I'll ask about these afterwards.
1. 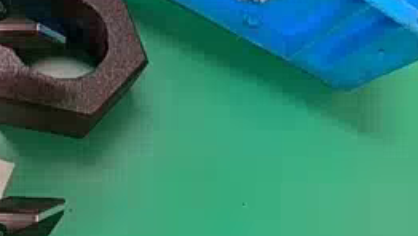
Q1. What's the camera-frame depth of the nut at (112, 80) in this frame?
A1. 189 millimeters

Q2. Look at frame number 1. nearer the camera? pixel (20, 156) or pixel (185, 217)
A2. pixel (20, 156)

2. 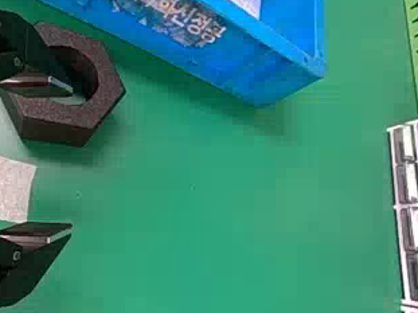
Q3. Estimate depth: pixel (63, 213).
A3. 244 millimeters

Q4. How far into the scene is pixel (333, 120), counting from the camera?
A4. 510 millimeters

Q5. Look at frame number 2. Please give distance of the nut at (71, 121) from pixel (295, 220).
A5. 309 millimeters

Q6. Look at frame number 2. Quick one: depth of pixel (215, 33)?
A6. 304 millimeters

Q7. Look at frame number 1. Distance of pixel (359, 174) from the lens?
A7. 322 millimeters

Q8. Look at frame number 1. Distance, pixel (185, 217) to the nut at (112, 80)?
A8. 109 millimeters

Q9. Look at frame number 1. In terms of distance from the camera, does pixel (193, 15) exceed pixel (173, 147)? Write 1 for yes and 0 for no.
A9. 1

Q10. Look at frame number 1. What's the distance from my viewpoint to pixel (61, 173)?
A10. 213 millimeters

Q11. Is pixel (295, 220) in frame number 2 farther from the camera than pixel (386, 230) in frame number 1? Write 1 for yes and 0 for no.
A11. 1

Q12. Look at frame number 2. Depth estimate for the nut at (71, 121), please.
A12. 216 millimeters

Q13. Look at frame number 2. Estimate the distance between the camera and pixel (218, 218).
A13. 332 millimeters

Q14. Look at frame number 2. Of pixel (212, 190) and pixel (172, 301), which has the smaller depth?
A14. pixel (172, 301)

